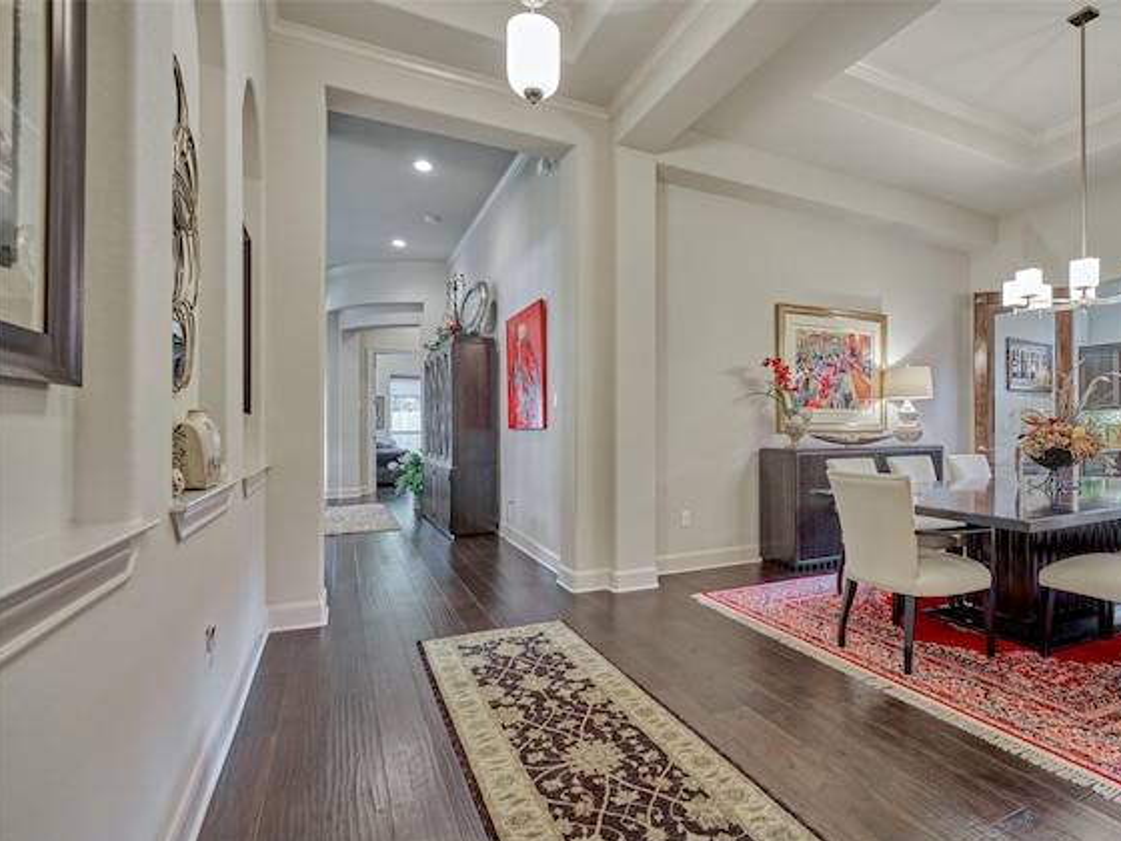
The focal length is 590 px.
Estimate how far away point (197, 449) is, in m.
1.746
